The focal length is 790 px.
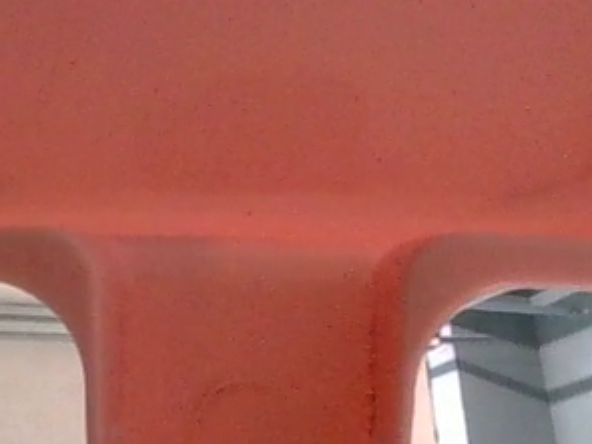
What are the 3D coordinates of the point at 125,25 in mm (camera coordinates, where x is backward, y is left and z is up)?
(-96, 21, 23)

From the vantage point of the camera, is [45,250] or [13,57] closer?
[45,250]

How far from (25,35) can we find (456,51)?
52 mm

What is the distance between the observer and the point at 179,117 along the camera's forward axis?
0.097 meters

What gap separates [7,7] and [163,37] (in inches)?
0.74

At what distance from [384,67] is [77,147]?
39 mm

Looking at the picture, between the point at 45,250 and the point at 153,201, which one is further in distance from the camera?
the point at 153,201

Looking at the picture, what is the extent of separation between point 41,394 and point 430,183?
857 mm

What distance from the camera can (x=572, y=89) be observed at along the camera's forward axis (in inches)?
3.93

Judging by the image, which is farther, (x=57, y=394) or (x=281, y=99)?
(x=57, y=394)

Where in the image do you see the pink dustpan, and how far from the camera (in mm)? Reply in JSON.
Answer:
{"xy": [243, 55], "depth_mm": 98}

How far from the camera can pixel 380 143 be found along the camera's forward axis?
9.9 cm

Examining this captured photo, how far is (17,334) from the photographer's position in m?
0.873

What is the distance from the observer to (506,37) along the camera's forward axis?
0.100 meters

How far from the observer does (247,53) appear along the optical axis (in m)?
0.098

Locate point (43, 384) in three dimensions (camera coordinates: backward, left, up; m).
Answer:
(-0.878, 0.293, -0.188)

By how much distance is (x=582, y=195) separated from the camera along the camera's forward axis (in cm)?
9.8

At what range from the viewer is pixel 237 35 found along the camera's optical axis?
3.85 inches
